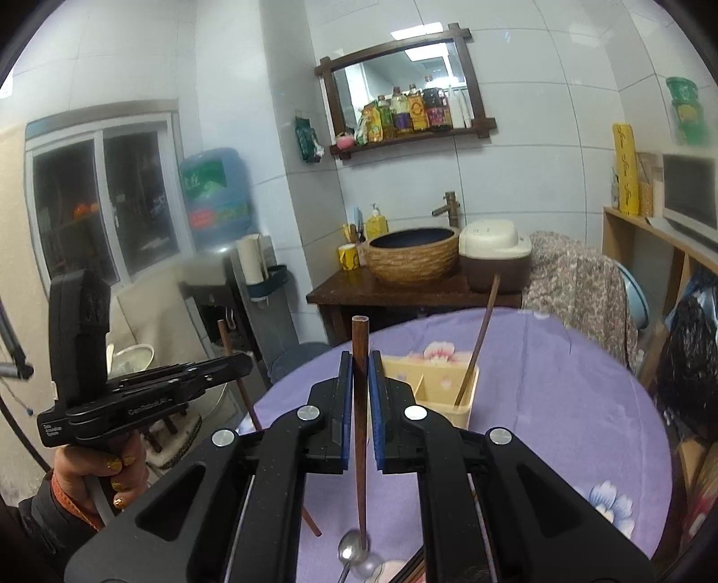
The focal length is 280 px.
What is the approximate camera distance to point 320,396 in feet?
0.30

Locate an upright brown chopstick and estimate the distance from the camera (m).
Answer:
(360, 337), 0.118 m

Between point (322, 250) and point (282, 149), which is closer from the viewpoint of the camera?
point (282, 149)

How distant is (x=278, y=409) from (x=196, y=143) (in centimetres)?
127.1

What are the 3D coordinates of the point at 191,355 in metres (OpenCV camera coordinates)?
(-0.767, 0.302, 1.064)

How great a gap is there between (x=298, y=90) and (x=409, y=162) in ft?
2.00

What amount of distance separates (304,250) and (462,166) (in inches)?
30.13

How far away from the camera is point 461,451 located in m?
0.06

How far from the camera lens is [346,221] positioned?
137.0 cm

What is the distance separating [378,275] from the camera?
1.00m

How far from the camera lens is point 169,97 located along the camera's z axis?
32.88 inches

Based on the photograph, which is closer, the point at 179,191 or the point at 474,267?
the point at 474,267

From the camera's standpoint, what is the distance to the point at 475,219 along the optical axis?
1.13 metres

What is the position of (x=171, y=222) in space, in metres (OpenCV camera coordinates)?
(-0.874, -0.312, 1.036)

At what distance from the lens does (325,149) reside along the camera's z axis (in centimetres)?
118.2

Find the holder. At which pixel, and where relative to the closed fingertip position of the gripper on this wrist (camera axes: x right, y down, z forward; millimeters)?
(444,381), offset (104, 78, 189)

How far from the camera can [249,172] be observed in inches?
40.03

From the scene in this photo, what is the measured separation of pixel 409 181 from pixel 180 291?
1.14 meters

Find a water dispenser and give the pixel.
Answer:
(216, 197)

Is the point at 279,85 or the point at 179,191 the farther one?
the point at 179,191
